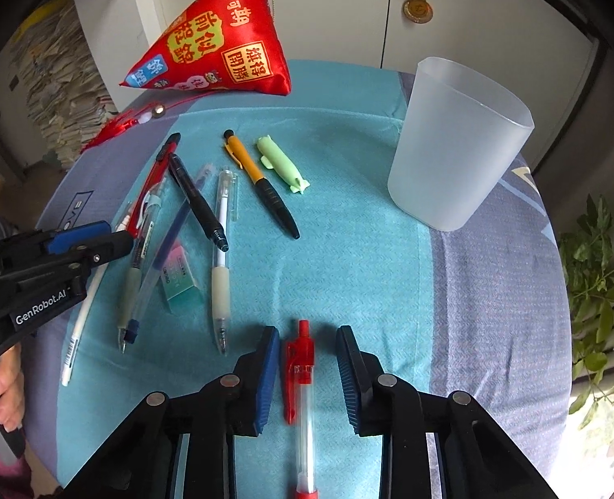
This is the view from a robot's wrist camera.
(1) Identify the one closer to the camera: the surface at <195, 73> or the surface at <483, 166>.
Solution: surface at <483, 166>
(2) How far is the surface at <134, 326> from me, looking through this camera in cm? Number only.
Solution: 10
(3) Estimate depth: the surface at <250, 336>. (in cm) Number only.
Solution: 12
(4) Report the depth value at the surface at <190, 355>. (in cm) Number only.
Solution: 12
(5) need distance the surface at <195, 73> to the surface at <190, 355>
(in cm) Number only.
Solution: 28
